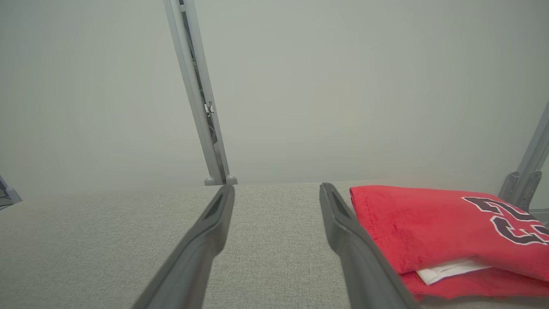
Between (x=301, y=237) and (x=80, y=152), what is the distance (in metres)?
0.925

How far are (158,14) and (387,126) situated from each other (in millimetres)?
714

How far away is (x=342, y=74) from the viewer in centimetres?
58.4

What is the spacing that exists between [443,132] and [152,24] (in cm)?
89.0

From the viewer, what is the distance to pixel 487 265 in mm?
187

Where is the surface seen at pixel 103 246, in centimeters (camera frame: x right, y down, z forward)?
(-24.9, 11.3, 30.7)

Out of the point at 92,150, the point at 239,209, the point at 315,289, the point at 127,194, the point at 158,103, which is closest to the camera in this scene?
the point at 315,289

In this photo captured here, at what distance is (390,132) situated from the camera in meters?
0.639

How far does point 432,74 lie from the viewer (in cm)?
55.3

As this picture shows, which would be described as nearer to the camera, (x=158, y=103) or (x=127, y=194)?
(x=127, y=194)

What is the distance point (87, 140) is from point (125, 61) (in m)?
0.353

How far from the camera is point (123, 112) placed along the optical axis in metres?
0.693

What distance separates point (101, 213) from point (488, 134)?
1011mm

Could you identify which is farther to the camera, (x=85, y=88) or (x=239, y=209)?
(x=85, y=88)

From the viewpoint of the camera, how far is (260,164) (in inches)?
29.44

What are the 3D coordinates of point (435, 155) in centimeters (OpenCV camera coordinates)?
(51.5, -4.5, 65.3)

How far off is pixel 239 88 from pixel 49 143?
77.9cm

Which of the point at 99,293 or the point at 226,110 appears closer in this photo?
the point at 99,293

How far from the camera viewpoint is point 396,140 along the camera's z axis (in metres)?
0.648

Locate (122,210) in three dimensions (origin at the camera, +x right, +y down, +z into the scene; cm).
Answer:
(-28.5, 7.8, 40.0)

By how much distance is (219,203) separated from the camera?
94mm

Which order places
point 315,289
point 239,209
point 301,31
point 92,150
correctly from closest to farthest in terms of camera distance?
point 315,289 → point 239,209 → point 301,31 → point 92,150

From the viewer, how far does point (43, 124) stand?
2.450 ft
